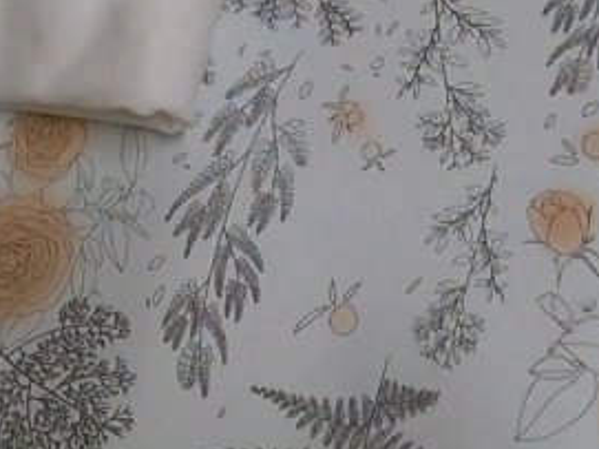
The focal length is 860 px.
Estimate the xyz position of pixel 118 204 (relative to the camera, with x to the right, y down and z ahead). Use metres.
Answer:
(-0.055, -0.006, 0.262)

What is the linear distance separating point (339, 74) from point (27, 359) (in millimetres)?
126

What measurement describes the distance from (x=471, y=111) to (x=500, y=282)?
54mm

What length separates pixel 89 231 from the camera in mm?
260

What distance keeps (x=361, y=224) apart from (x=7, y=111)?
0.126 meters

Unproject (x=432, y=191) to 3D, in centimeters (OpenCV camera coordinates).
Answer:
(3.8, -1.0, 24.6)

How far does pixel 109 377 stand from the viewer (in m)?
0.240

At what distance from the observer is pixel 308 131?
10.29 inches

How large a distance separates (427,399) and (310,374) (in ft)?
0.103

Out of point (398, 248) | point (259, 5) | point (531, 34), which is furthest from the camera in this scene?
point (259, 5)

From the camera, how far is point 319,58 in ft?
0.890

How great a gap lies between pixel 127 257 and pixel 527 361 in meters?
0.117

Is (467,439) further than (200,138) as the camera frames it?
No

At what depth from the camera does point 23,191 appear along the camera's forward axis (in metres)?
0.270

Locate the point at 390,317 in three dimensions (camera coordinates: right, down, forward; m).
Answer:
(0.024, 0.025, 0.233)

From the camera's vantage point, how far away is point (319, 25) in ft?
0.907

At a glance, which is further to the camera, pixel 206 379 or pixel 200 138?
pixel 200 138

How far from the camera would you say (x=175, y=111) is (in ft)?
0.869

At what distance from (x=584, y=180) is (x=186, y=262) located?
0.115 metres

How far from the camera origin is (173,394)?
23.5cm

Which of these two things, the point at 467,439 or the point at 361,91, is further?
the point at 361,91

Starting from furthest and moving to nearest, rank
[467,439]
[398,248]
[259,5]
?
[259,5]
[398,248]
[467,439]

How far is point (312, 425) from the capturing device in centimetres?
22.5
